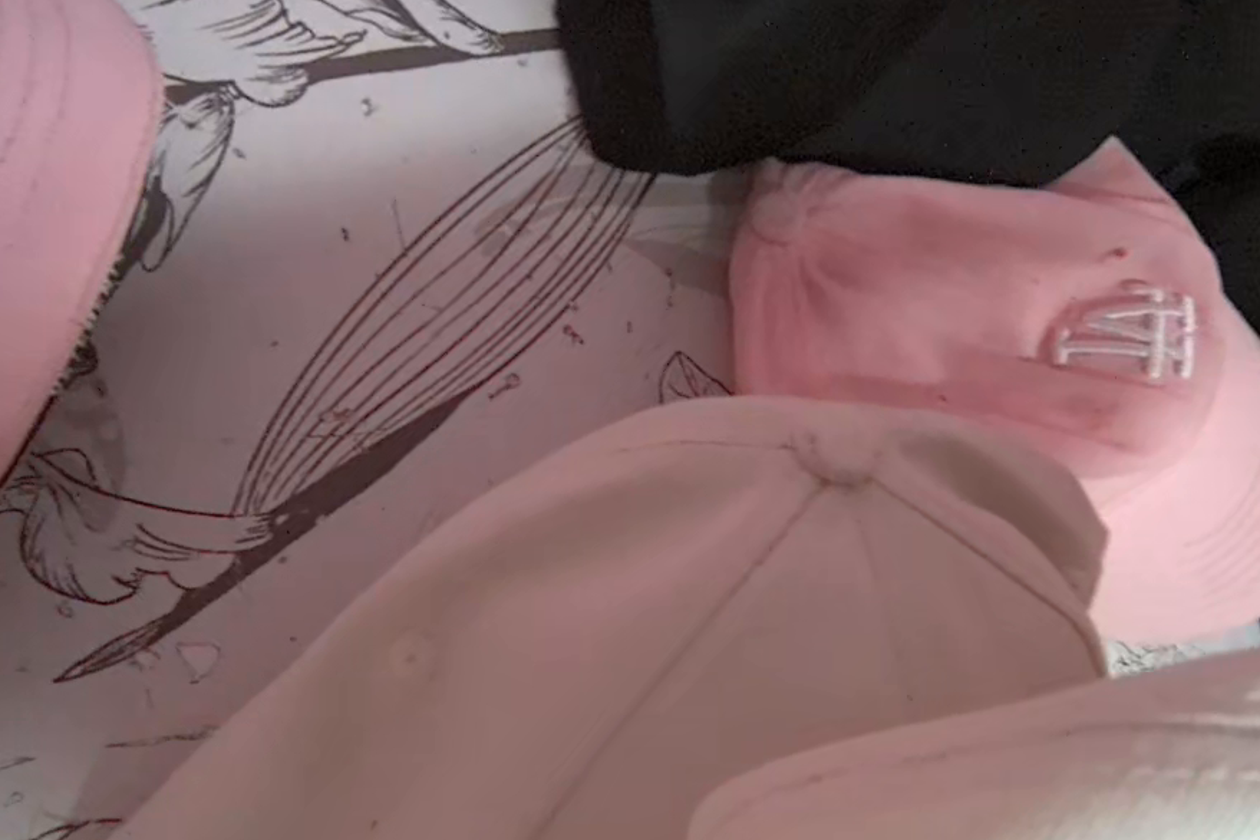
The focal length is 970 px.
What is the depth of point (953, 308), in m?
0.284
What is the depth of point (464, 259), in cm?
23.3
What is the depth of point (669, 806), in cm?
13.7
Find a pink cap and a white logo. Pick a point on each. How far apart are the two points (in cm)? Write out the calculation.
Pink cap: pixel (1028, 310), depth ≈ 29.1 cm
White logo: pixel (1134, 328), depth ≈ 28.6 cm
Gap in the image plane ≈ 3.0 cm
Depth gap = 29.1 - 28.6 = 0.5 cm
Total distance = sqrt(gap in the image plane^2 + depth gap^2) = sqrt(3.0^2 + 0.5^2) = 3.0 cm
